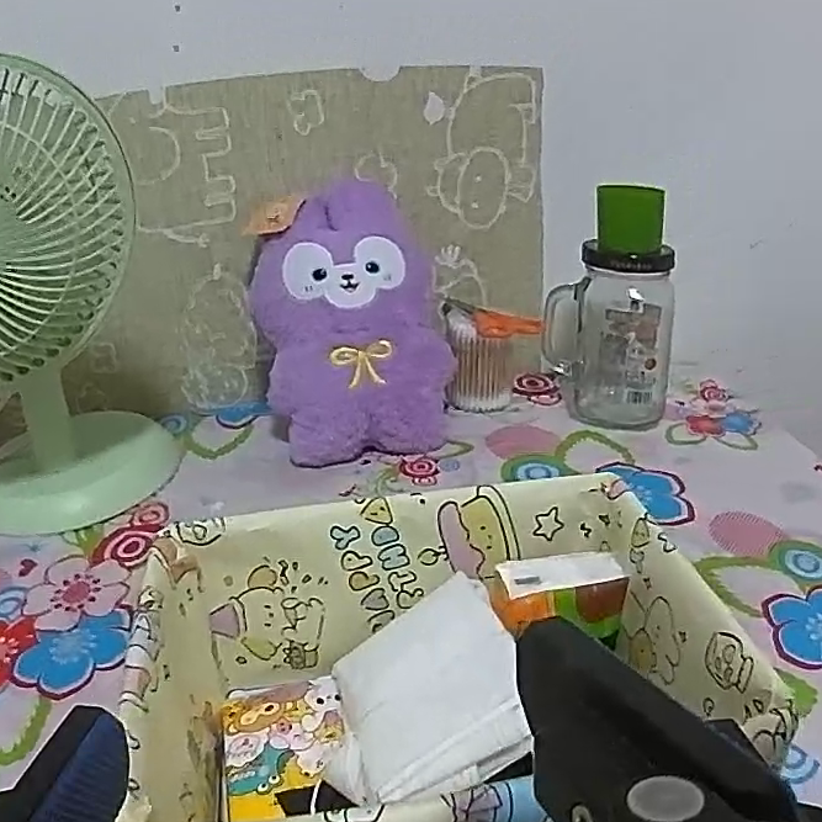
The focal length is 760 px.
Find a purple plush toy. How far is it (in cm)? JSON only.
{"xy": [339, 301], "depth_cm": 53.1}
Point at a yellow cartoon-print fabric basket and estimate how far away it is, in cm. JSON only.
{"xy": [250, 602], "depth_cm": 31.2}
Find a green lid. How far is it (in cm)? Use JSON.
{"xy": [626, 206], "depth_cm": 50.5}
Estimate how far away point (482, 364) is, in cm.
59.9
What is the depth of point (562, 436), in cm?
57.1
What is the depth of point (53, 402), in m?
0.513
